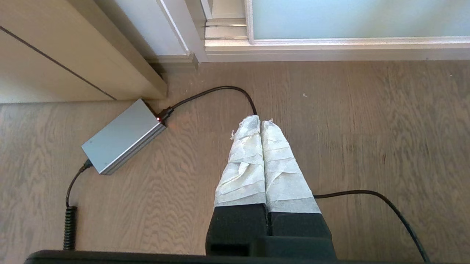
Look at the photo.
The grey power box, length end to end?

around 21.7 centimetres

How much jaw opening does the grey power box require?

around 11.3 centimetres

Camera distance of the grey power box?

around 67.6 centimetres

